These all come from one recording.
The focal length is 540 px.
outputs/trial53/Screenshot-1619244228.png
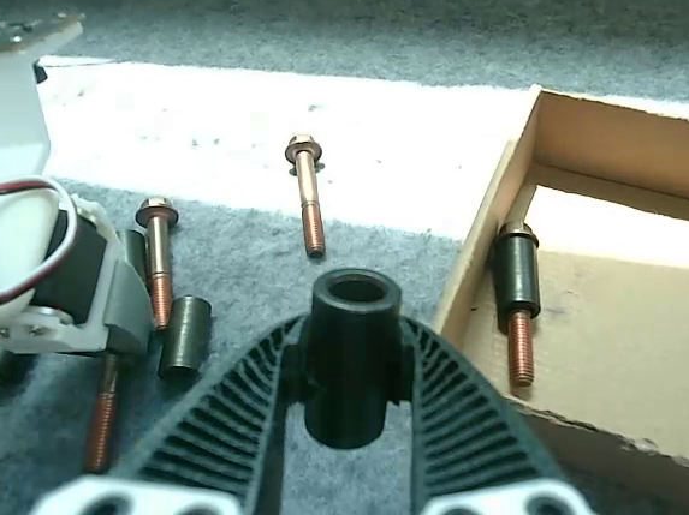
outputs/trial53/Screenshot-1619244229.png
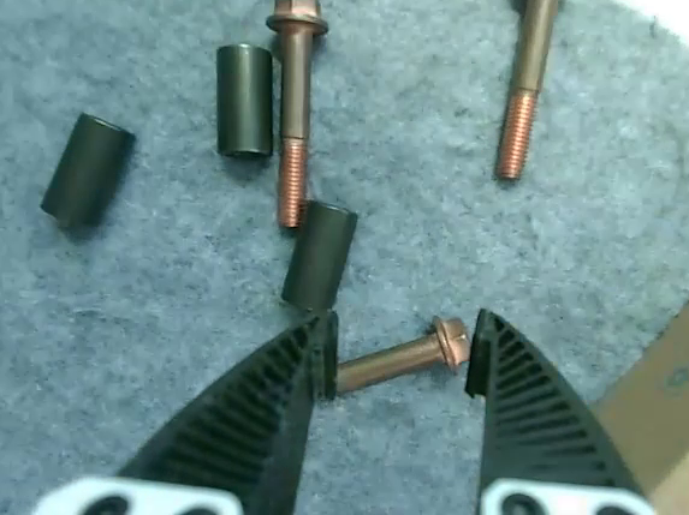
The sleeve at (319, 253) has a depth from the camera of 6.7 inches.
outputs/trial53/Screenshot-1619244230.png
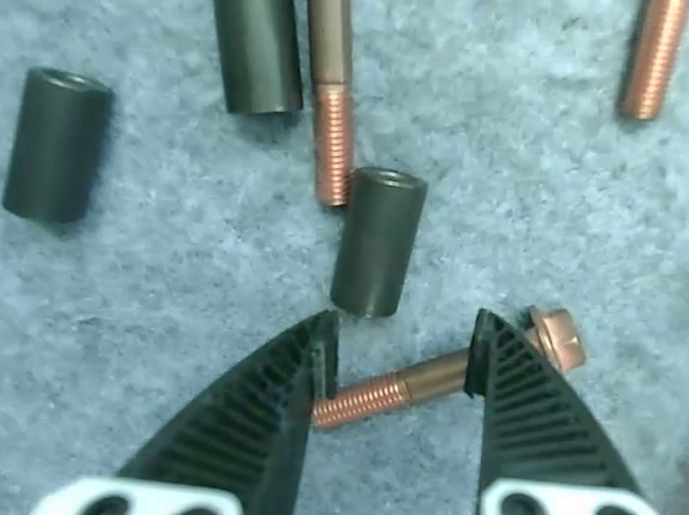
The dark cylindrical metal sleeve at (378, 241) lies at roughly 4.9 inches from the camera.
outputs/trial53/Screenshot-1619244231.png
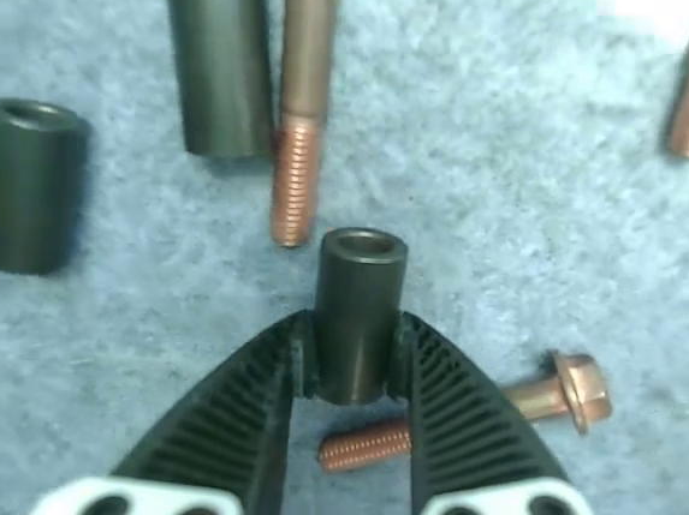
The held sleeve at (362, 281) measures 0.7 inches across.
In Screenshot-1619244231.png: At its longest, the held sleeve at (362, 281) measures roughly 1.5 inches.
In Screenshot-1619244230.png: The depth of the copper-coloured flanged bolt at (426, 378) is 5.6 inches.
